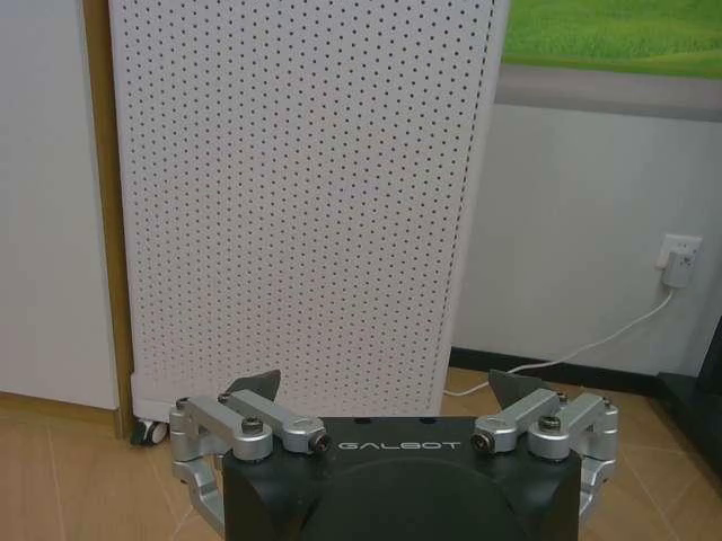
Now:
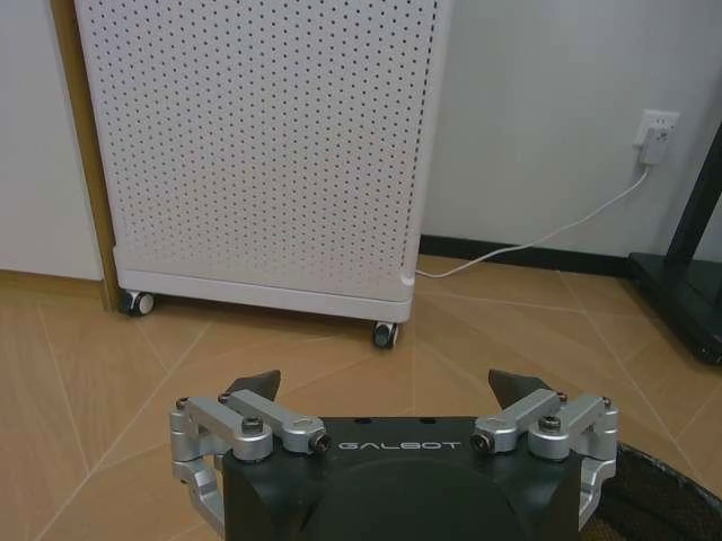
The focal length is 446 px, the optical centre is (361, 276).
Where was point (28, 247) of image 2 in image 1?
[46, 374]
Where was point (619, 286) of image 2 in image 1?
[648, 408]
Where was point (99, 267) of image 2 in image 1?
[115, 396]
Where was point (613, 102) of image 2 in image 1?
[633, 225]
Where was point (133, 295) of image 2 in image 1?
[147, 425]
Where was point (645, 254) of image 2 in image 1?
[675, 374]
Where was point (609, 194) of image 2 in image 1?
[633, 312]
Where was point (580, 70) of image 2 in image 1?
[599, 195]
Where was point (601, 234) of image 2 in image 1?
[626, 352]
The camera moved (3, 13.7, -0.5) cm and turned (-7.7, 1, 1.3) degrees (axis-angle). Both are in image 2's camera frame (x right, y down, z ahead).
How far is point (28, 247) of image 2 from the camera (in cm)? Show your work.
In image 1: (46, 374)
Lens distortion: small
Without the rotation = (46, 374) rotated by (7.7, -1, -1.3) degrees = (43, 321)
Parallax in y = 321 - 247 = 74 px
Pixels from centre = 321 - 276 = 45 px
Depth = (focal length × move down - pixels from centre × move ahead) / parallax = (446 × 13.7 - 45 × (-0.5)) / 74 = (6110.2 - (-22.5)) / 74 = 6132.7 / 74 = 82.9 cm
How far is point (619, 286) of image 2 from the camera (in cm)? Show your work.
In image 1: (648, 408)
Lens distortion: small
Without the rotation = (648, 408) rotated by (7.7, -1, -1.3) degrees = (631, 338)
Parallax in y = 338 - 286 = 52 px
Pixels from centre = 338 - 276 = 62 px
Depth = (focal length × move down - pixels from centre × move ahead) / parallax = (446 × 13.7 - 62 × (-0.5)) / 52 = (6110.2 - (-31)) / 52 = 6141.2 / 52 = 118.1 cm
